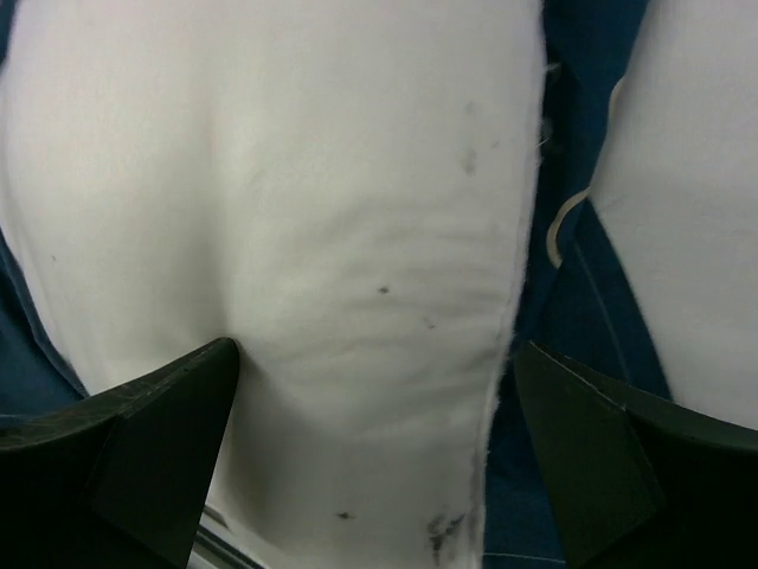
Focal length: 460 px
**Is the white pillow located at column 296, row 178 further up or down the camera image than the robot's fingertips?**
In the camera image, the white pillow located at column 296, row 178 appears further up.

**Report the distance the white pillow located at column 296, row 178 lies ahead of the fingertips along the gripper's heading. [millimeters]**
24 mm along the approach axis.

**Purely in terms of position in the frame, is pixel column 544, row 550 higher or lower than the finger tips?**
In the frame, pixel column 544, row 550 appears lower than the finger tips.

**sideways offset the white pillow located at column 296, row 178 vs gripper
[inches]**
For the white pillow located at column 296, row 178: 0.8 in left.

